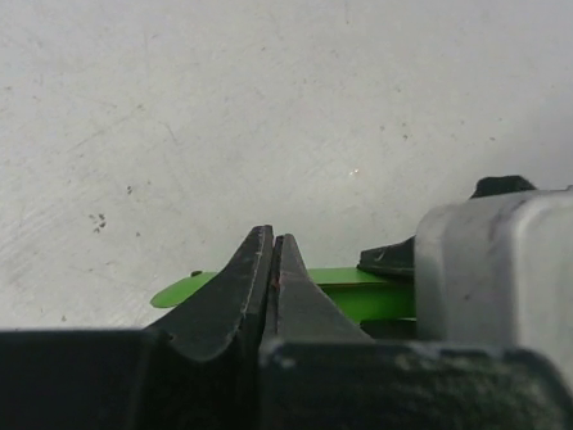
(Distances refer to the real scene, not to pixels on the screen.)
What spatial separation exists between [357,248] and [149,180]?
0.443ft

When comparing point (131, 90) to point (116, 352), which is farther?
point (131, 90)

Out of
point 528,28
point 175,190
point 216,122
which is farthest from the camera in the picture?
point 528,28

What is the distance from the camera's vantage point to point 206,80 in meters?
0.34

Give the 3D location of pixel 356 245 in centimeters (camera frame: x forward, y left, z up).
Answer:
(32.0, -4.4, -1.9)

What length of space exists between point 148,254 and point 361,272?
13.5cm

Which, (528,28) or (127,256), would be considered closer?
(127,256)

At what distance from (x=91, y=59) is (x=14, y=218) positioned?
0.12m

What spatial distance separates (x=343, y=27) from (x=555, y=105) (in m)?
0.18

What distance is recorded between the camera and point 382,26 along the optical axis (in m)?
0.39

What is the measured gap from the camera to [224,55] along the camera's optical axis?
351 millimetres

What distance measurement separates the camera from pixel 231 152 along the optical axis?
0.33 m

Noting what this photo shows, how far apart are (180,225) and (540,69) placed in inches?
12.66

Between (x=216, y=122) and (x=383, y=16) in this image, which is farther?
(x=383, y=16)

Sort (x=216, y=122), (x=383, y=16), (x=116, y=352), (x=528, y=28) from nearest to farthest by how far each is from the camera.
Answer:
1. (x=116, y=352)
2. (x=216, y=122)
3. (x=383, y=16)
4. (x=528, y=28)

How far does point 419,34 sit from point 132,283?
289 millimetres

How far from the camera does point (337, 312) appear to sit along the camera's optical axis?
0.286 feet

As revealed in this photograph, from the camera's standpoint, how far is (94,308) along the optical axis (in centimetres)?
27.5

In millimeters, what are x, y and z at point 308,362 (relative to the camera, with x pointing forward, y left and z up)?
(33, -1, -9)

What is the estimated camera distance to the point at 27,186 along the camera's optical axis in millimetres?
291

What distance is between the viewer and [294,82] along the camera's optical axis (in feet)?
1.16

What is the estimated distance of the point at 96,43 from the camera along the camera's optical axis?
33.3cm

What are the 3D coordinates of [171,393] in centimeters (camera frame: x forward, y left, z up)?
(4.4, 1.0, -1.5)
